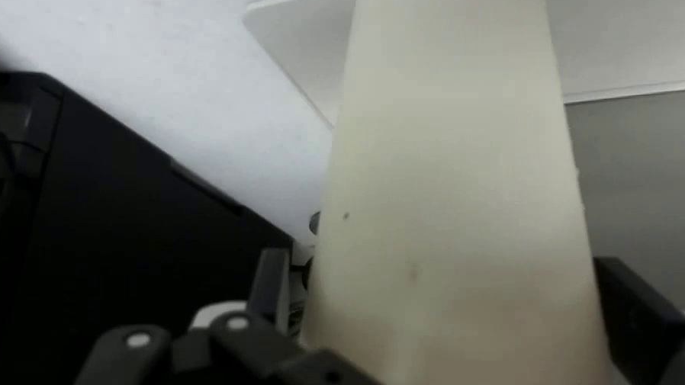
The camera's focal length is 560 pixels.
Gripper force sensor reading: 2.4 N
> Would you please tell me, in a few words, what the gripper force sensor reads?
It reads 2.4 N.
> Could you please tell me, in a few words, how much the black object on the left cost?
Sorry, the photo can't show that.
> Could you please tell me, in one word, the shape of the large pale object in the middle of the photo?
Rectangular
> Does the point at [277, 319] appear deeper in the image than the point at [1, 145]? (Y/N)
N.
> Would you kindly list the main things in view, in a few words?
Pale slab, black boxy object, gripper parts, white surface
